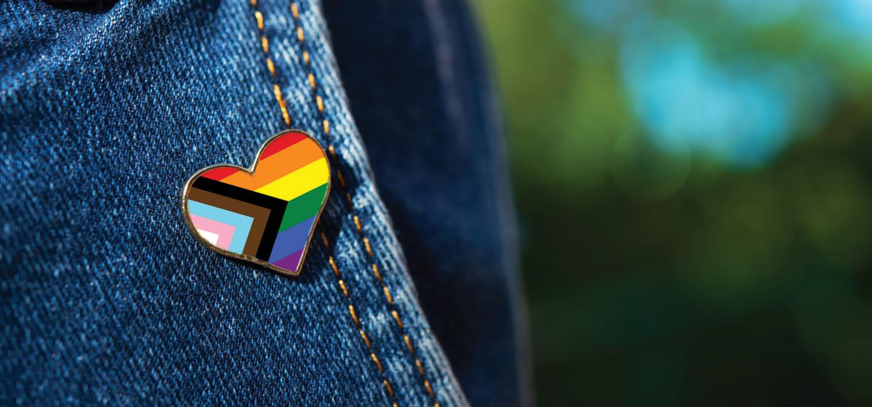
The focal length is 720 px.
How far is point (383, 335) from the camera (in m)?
0.12
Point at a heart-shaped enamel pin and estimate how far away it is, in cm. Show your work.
Location: (263, 203)
Edges: (198, 238), (329, 166)
Apparent span = sqrt((329 - 198)**2 + (238 - 166)**2) = 149 px
Physical span ~ 2.4 cm
Distance = focal length * physical span / apparent span = 720 * 2.4 / 149 = 11.6 cm
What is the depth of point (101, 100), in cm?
10.9
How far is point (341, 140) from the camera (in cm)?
12.2
